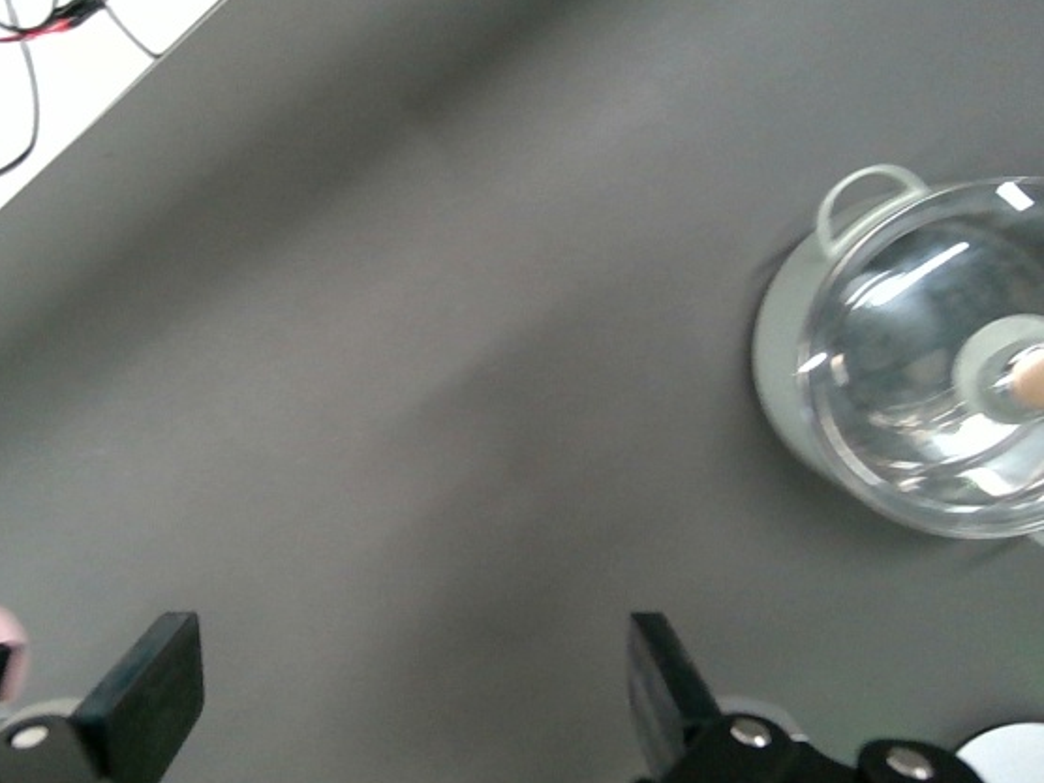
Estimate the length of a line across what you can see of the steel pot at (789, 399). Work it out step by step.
True size ≈ 24.2 cm
Edge pixels: (897, 166), (897, 522)
Size in pixels = 522 - 166 = 356 px
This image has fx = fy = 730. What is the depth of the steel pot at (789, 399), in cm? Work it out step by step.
Depth = focal length × true size / size in pixels = 730 × 24.2 / 356 = 49.6 cm
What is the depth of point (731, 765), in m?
0.10
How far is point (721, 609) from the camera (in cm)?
66.5
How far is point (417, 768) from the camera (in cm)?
73.5
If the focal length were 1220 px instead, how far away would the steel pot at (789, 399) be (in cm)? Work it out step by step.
Depth = focal length × true size / size in pixels = 1220 × 24.2 / 356 = 82.9 cm
